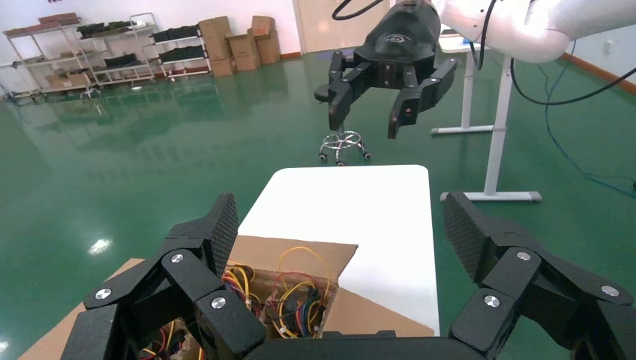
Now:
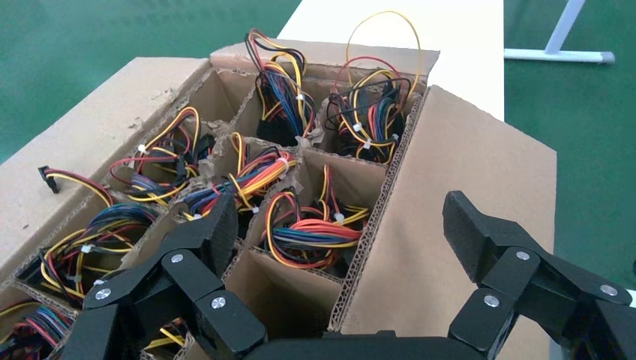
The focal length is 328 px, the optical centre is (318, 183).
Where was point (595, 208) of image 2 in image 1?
hidden
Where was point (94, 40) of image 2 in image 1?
[91, 199]
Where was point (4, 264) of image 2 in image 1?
out of view
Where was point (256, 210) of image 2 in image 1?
out of view
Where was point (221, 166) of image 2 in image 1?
[188, 358]
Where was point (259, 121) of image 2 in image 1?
hidden
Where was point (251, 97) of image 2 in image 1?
hidden
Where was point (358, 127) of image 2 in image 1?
[284, 330]
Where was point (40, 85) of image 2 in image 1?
[30, 244]
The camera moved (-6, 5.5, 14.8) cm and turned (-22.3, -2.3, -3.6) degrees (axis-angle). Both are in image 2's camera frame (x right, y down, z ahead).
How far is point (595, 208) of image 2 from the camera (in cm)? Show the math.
Match in image 1: hidden, so can't triangulate
Depth ~ 113.0 cm
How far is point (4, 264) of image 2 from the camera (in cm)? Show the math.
Match in image 1: out of view, so can't triangulate
Depth ~ 25.0 cm
